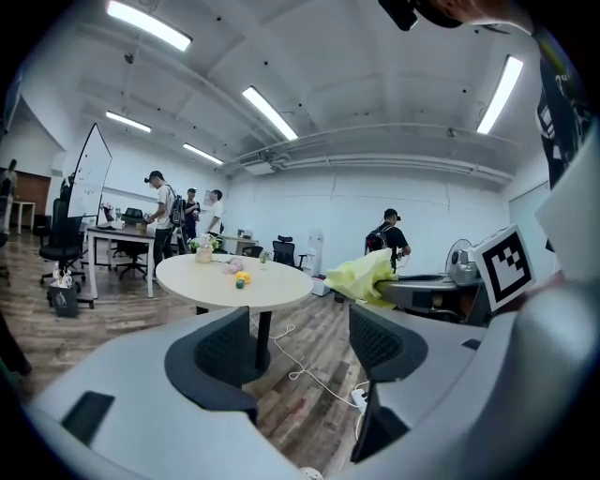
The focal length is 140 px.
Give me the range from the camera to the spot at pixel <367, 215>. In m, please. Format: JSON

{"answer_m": 2.92}

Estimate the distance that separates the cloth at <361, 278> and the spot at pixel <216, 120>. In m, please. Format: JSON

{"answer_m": 4.48}

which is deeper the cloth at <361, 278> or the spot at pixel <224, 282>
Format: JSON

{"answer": "spot at pixel <224, 282>"}

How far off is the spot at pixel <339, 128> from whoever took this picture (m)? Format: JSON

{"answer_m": 2.22}

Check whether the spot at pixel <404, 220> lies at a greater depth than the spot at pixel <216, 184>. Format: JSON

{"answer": false}

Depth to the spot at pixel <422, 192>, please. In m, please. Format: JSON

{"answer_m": 2.38}

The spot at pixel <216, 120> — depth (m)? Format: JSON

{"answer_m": 2.65}

